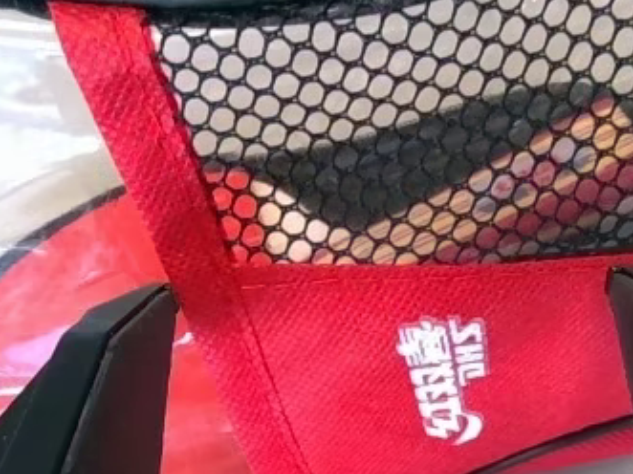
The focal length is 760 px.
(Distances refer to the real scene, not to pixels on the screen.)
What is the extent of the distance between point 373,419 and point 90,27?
8.6 cm

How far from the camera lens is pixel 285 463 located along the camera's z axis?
0.148 m

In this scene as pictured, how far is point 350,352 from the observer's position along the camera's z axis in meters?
0.137

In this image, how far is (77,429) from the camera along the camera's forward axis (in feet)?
0.278

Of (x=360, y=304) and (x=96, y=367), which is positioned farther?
(x=360, y=304)

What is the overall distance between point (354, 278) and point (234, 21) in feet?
0.157

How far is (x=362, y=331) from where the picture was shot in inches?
5.35

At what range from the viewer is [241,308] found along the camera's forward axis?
13.1cm

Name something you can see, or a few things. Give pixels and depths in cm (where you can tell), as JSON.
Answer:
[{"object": "paddle", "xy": [494, 184]}, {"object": "case", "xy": [494, 366], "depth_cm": 14.4}]

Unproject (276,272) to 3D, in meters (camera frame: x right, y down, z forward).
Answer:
(-0.007, 0.006, 0.130)

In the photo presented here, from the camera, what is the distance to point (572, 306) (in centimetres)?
14.1

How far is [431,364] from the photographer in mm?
142

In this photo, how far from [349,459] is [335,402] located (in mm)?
16

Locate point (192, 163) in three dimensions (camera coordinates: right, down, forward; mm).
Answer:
(-20, -12, 121)

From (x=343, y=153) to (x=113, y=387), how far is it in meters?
0.057

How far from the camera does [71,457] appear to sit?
81mm
